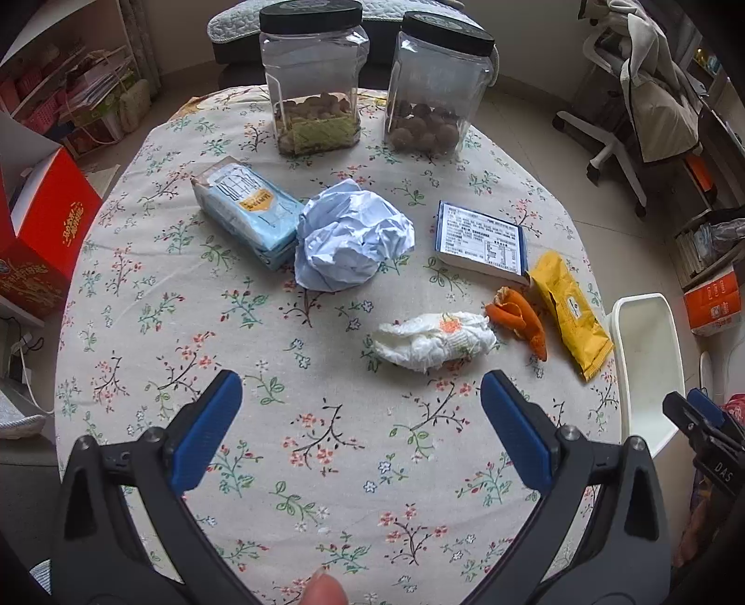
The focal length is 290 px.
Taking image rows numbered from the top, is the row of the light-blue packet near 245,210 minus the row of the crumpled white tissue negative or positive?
Negative
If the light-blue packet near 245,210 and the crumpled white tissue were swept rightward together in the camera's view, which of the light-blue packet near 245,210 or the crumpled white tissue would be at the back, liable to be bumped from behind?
The light-blue packet
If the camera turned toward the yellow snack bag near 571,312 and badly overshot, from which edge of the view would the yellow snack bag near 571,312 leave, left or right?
Left
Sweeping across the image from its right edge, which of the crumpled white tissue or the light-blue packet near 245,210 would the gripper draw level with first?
The crumpled white tissue
